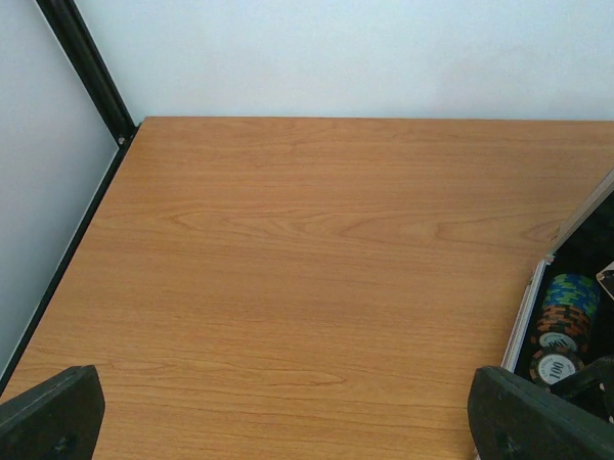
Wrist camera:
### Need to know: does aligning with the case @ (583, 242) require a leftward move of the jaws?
no

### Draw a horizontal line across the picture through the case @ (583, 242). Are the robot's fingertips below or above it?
below

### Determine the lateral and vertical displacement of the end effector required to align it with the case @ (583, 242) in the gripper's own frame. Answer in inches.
right: 10.4 inches, down: 2.8 inches

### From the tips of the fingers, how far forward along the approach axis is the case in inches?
approximately 9.8 inches

